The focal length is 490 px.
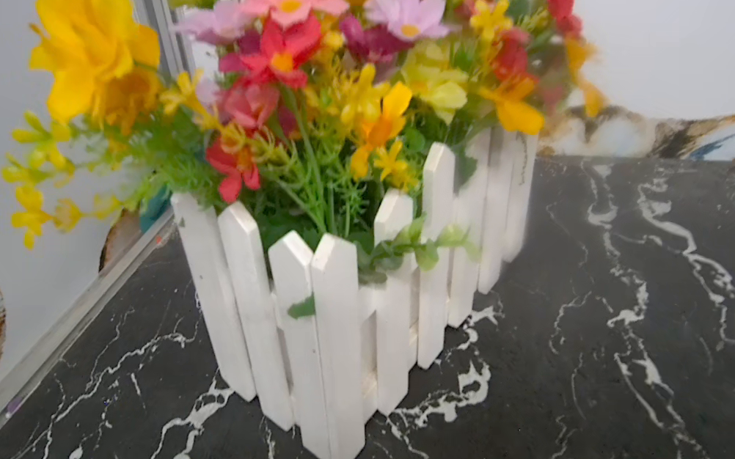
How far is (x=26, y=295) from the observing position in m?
0.334

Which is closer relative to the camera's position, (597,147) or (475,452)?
(475,452)

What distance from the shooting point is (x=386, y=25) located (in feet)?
0.570

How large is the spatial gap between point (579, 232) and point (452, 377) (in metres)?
0.163

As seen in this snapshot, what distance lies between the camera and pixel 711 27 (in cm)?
42.3

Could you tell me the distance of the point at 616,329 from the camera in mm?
289

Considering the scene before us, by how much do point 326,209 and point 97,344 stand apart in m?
0.208

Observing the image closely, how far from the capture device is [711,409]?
0.245 m

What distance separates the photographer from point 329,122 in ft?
0.500

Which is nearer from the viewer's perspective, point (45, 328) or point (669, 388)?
point (669, 388)

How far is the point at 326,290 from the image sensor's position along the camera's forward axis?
167 mm

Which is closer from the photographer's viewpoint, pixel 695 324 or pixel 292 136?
pixel 292 136

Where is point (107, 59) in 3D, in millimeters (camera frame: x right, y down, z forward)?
(-61, -37, 112)

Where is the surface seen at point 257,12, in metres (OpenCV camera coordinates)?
(-0.032, -0.058, 0.140)

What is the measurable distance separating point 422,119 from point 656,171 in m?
0.310

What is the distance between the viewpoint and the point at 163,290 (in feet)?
1.105

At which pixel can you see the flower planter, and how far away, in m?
[332,345], 0.184 m

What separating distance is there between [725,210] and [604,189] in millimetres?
81
